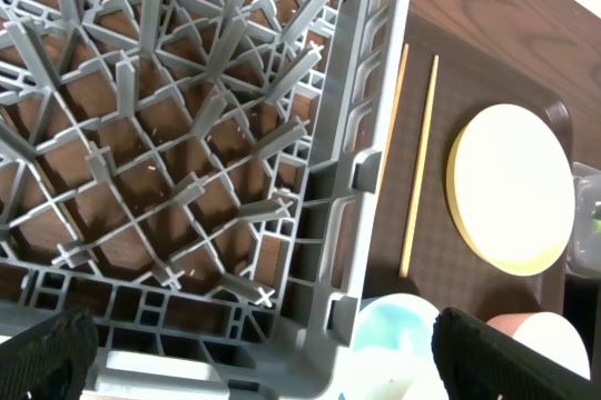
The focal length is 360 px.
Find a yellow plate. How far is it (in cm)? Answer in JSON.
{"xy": [508, 179], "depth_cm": 40.7}
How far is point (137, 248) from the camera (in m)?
0.266
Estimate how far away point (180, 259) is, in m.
0.276
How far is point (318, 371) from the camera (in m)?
0.220
